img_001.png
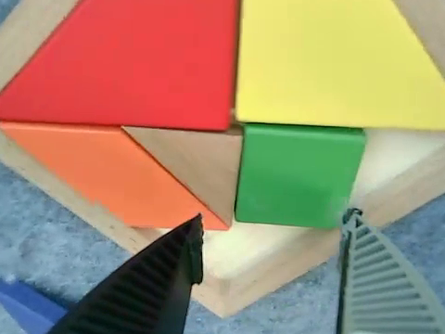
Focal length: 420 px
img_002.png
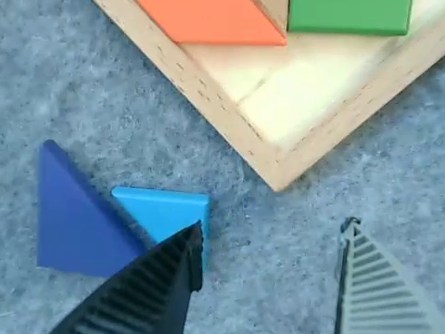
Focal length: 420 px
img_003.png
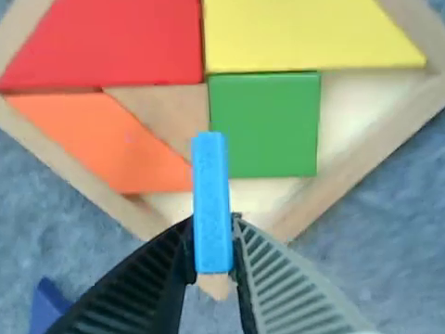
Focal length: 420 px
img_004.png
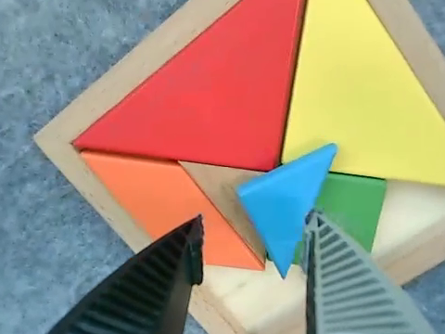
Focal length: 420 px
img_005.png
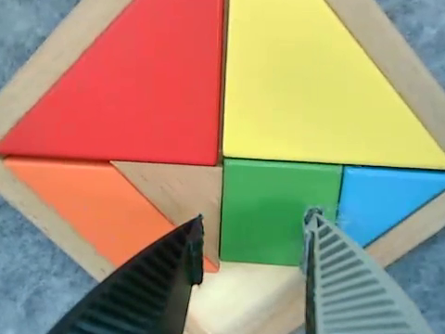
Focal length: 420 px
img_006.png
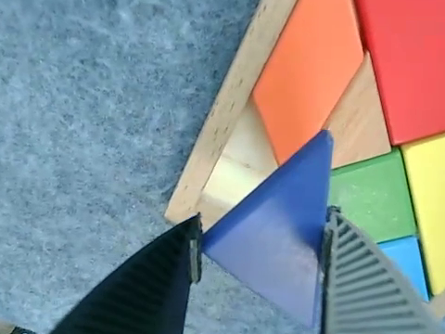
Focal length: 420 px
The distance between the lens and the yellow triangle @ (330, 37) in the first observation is 10.5 centimetres.
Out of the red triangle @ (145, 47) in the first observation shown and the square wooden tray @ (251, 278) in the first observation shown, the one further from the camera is the square wooden tray.
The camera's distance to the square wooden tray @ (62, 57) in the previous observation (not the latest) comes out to 12.1 centimetres.
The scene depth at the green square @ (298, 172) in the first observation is 12.5 centimetres.
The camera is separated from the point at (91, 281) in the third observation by 17.6 centimetres.
